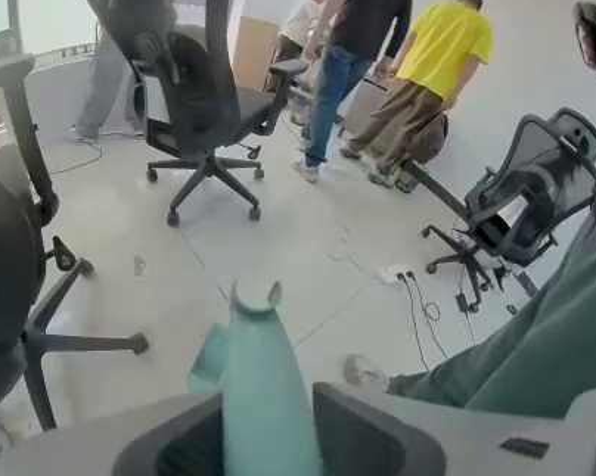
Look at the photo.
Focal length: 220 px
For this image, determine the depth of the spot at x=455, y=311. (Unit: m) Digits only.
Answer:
1.57
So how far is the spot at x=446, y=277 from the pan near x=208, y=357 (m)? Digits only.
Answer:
2.02
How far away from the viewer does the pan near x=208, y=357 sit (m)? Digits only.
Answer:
0.85
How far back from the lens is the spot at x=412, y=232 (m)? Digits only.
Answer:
2.12
